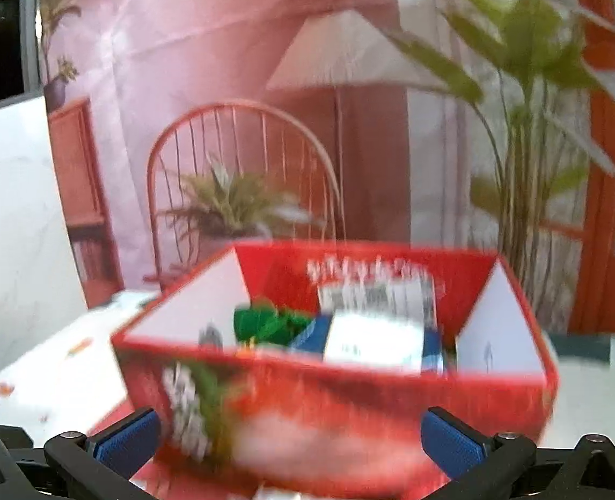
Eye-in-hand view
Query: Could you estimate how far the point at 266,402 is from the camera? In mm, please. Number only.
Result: 238
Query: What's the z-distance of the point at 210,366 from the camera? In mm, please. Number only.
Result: 240
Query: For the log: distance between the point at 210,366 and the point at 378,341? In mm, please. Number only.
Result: 196
